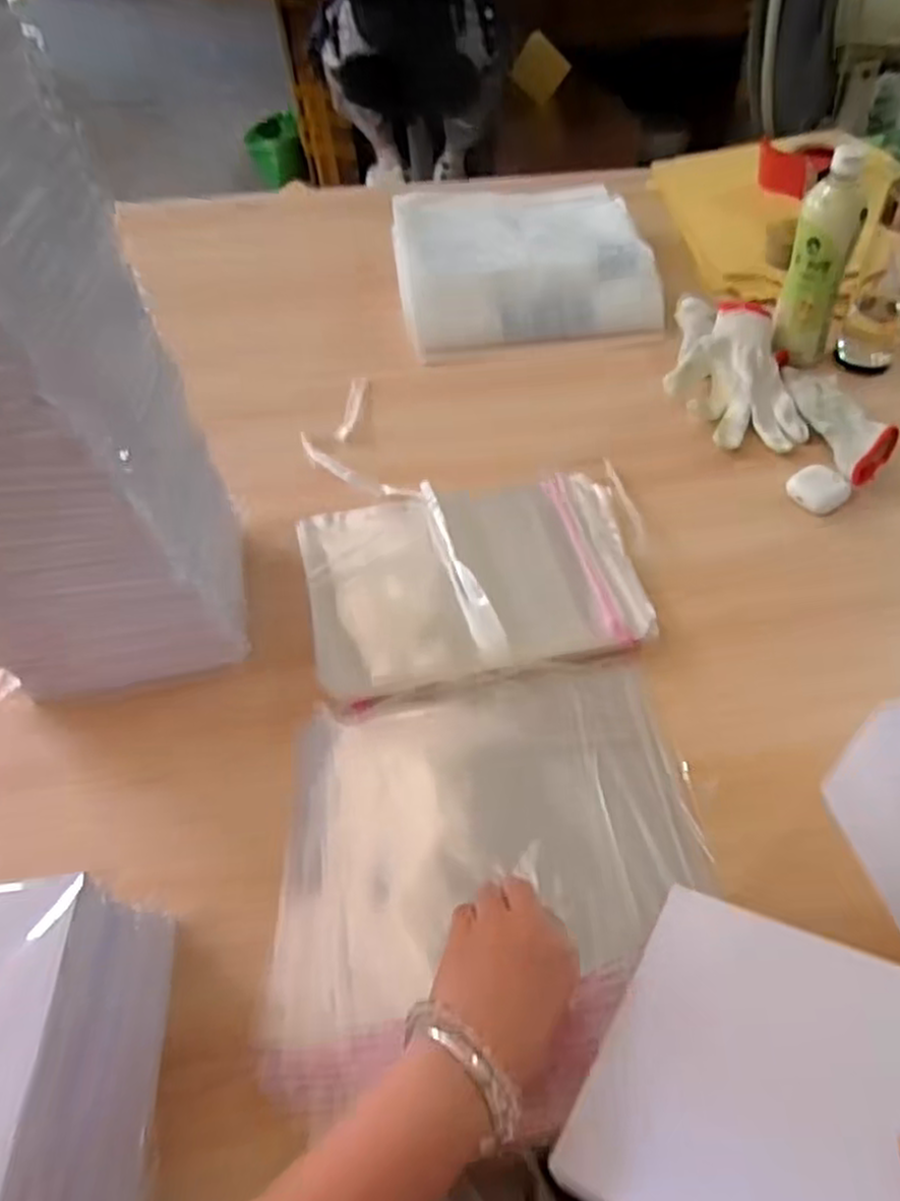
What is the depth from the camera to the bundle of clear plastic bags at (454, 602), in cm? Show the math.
Edge pixels: (309, 614), (628, 550)
True span across the line of sight ≈ 26.9 cm
Apparent span = √((628 - 309)² + (614 - 550)²) = 325 px
Focal length ≈ 760 px
Distance = focal length · true span / apparent span = 760 · 26.9 / 325 = 62.9 cm
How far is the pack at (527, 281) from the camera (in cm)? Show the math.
Edge pixels: (396, 275), (652, 248)
True span across the line of sight ≈ 32.3 cm
Apparent span = √((652 - 396)² + (275 - 248)²) = 257 px
Distance = focal length · true span / apparent span = 760 · 32.3 / 257 = 95.5 cm
